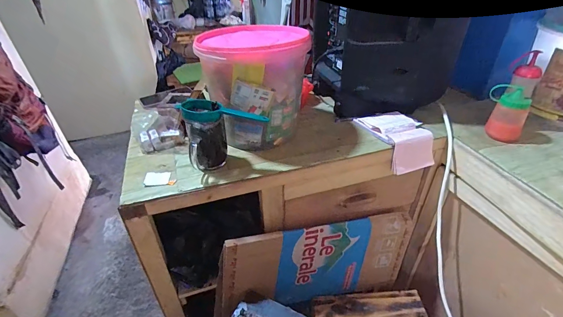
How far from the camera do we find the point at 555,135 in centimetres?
77.6

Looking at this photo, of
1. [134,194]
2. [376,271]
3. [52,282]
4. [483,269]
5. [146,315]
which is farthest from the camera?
[52,282]

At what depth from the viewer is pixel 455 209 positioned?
32.24 inches

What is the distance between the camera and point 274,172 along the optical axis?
0.670 meters

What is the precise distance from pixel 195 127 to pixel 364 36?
464 mm

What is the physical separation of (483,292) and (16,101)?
1.856m

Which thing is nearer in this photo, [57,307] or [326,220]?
[326,220]

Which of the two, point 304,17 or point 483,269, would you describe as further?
point 304,17

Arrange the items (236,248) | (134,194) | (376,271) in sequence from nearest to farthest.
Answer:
(134,194)
(236,248)
(376,271)

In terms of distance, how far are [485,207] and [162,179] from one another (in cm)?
74.2

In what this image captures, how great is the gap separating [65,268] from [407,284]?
1.733 m

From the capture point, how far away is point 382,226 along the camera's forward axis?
0.810 meters

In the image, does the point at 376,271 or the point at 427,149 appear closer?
the point at 427,149

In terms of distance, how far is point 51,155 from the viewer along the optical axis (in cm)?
160.3

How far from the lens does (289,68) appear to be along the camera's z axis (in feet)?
2.142

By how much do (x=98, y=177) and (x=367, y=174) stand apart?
2114 mm

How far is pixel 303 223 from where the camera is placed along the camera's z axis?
806 mm

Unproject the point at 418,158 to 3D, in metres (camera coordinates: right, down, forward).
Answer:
(0.332, -0.001, 0.736)

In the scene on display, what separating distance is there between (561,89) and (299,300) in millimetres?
868

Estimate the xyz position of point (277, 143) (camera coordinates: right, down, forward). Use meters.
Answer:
(-0.009, -0.036, 0.750)

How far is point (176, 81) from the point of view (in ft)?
8.707

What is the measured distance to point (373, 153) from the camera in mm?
728

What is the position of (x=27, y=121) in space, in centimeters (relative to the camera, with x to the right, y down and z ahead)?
(-111.3, -16.0, 133.0)
